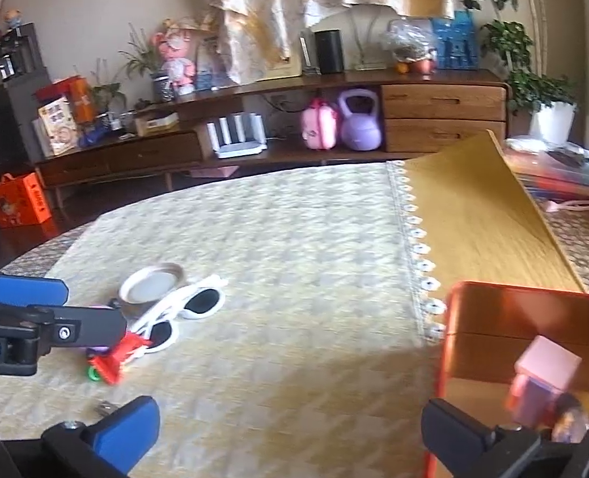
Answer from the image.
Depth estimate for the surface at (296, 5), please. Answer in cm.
169.3 centimeters, roughly.
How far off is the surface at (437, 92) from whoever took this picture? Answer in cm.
Approximately 155.1 centimeters.
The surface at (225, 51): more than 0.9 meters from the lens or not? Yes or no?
yes
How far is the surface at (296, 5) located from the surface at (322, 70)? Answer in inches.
The distance is about 13.4 inches.
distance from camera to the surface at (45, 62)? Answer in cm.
Maybe 222.5 centimeters.
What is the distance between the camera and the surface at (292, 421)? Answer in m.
0.288 meters, roughly.
